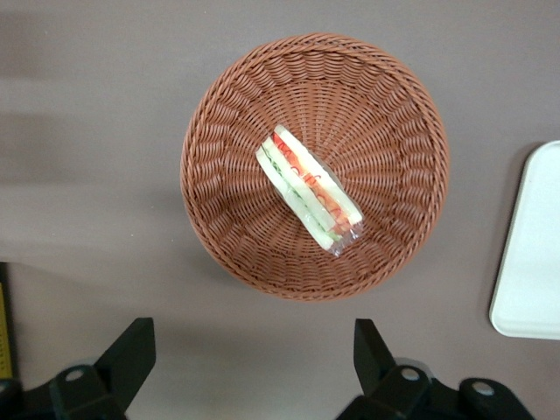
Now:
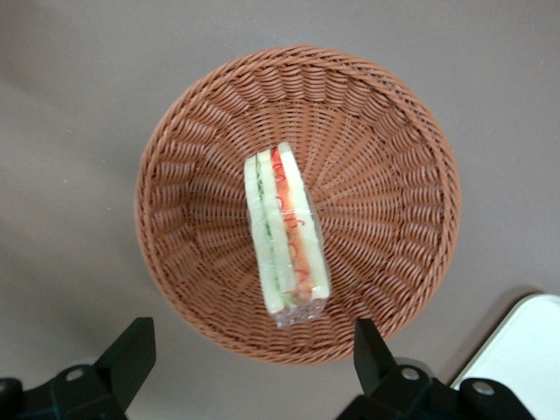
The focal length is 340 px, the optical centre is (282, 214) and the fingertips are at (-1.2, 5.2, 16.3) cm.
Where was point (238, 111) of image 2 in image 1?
[232, 120]
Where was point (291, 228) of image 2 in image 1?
[313, 184]
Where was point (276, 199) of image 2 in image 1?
[291, 169]
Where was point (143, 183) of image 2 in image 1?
[191, 205]
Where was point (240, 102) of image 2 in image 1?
[230, 112]
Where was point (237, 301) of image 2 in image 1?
[300, 264]
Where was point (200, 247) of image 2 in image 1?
[253, 236]
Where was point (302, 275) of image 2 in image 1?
[336, 212]
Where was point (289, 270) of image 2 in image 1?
[325, 213]
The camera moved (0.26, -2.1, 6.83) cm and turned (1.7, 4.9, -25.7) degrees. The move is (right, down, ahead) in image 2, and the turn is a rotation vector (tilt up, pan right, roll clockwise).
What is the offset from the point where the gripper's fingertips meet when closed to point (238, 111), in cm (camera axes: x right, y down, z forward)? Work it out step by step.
Match in image 1: (232, 120)
Lens distortion: small
Without the rotation = (232, 120) rotated by (-1.7, -4.9, 25.7) degrees = (247, 111)
Disparity in x = 247 − 238 = 9 px, too small to triangulate
Estimated depth ≈ 32.8 cm
Right of the camera = (x − centre x) × depth / focal length = (238 − 282) × 32.8 / 340 = -4.2 cm
Down from the camera = (y − centre y) × depth / focal length = (111 − 214) × 32.8 / 340 = -9.9 cm
Offset = (right, down, depth) − fingertips = (-4.2, -9.9, 32.8) − (-1.2, 5.2, 16.3) = (-3.0, -15.1, 16.5) cm
Between the fingers? no
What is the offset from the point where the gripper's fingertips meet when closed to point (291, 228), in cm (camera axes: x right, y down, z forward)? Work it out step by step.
Match in image 1: (313, 184)
Lens distortion: small
Without the rotation = (313, 184) rotated by (-1.7, -4.9, 25.7) degrees = (292, 204)
Disparity in y = 204 − 228 = -24 px
Pixels from centre = 204 − 214 = -10 px
Depth = (focal length × move down − pixels from centre × move ahead) / disparity = (340 × (-2.1) − (-10) × 6.83) / (-24) = (-714 − (-68.3)) / (-24) = -645.7 / (-24) = 26.9 cm
Right of the camera = (x − centre x) × depth / focal length = (291 − 282) × 26.9 / 340 = 0.7 cm
Down from the camera = (y − centre y) × depth / focal length = (228 − 214) × 26.9 / 340 = 1.1 cm
Offset = (right, down, depth) − fingertips = (0.7, 1.1, 26.9) − (-1.2, 5.2, 16.3) = (1.9, -4.1, 10.6) cm
Between the fingers? no
